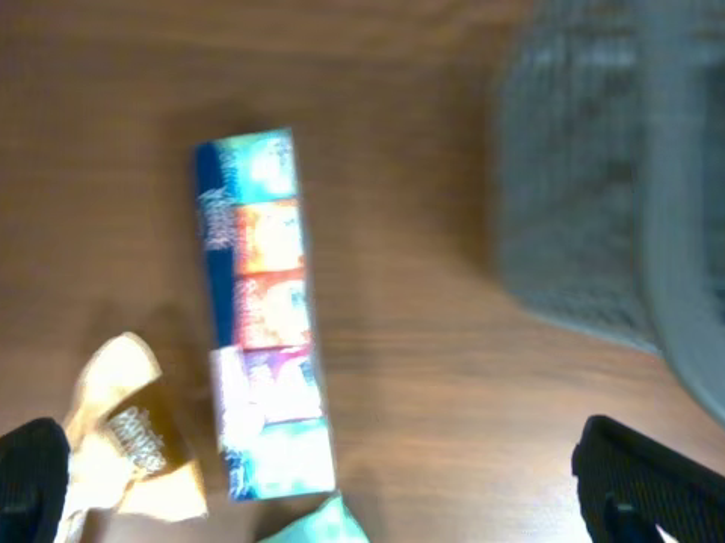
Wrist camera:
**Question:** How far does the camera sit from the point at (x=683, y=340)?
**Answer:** 143 millimetres.

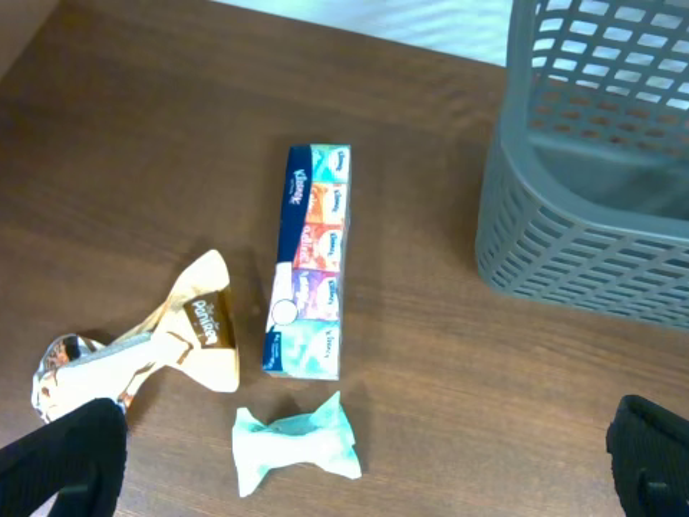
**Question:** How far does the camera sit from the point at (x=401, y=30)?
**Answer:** 680 millimetres.

